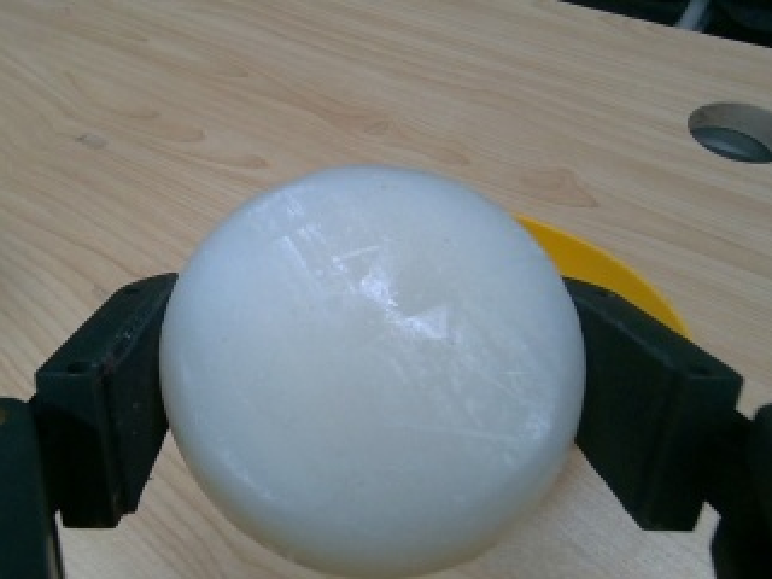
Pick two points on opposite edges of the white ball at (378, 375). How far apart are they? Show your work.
True span ≈ 5.9 cm
Endpoints: (224, 221), (516, 513)
Span in the image = sqrt((516 - 224)^2 + (513 - 221)^2) = 413 px
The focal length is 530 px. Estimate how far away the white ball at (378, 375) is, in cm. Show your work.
Distance from the camera = focal length * true span / span in the image = 530 * 5.9 / 413 = 7.6 cm
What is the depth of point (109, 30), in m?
0.400
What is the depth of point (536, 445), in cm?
7.0
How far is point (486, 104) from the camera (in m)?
0.309
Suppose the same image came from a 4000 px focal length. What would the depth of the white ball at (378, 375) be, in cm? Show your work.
Distance from the camera = focal length * true span / span in the image = 4000 * 5.9 / 413 = 57.1 cm
